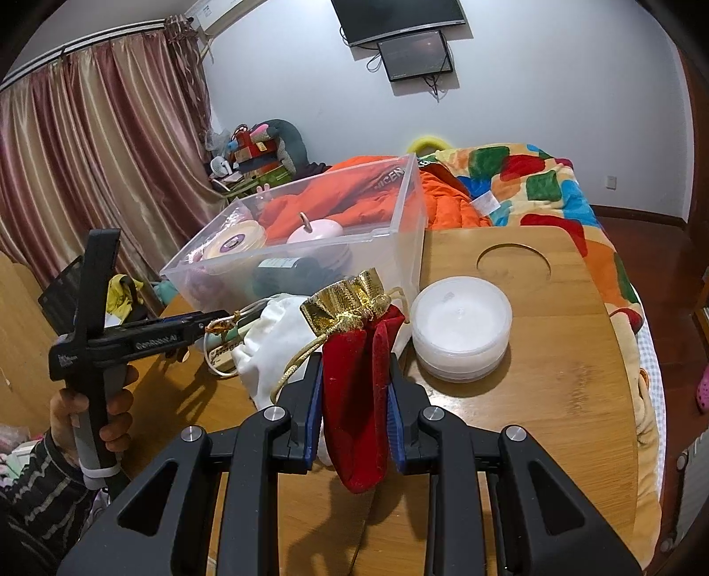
**Question:** Please tell me the depth of the wooden table @ (554, 355) as seen from the camera. I need it in centimeters.
**Answer:** ~13.7 centimeters

**Question:** Am I right that pixel (320, 113) is closer to the camera than pixel (569, 389), or not? Return a boolean.
**Answer:** False

**Question:** Would you say pixel (338, 246) or pixel (269, 154) is farther from the camera?
**Answer:** Pixel (269, 154)

**Question:** Pick the farther one: pixel (580, 271) or pixel (336, 310).
**Answer:** Pixel (580, 271)

**Question:** What's the depth of pixel (425, 340) in this frame in centimeters?
**Answer:** ~14.8 centimeters

**Question:** How far is the wooden table @ (554, 355) away from pixel (338, 246) in centimeters?
**Answer:** ~15.6 centimeters

**Question:** what's the real distance pixel (269, 154) to pixel (569, 389)
I need it in centimeters.
**Answer:** ~206.0 centimeters

